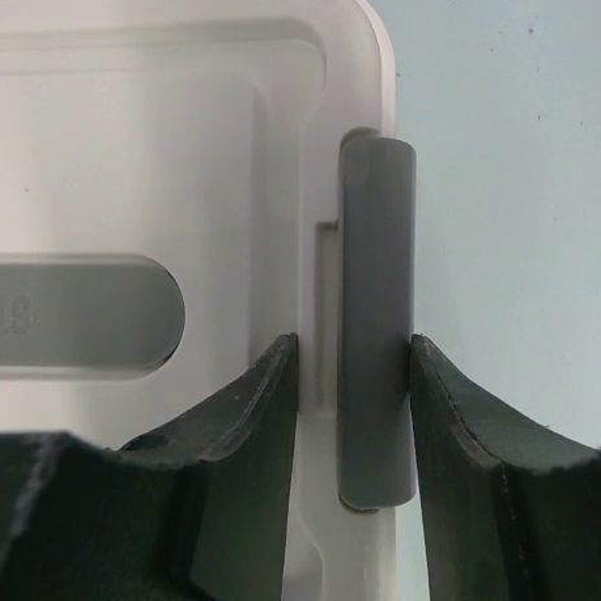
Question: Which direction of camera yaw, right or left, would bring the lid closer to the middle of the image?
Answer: left

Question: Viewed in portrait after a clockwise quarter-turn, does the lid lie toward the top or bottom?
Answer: top

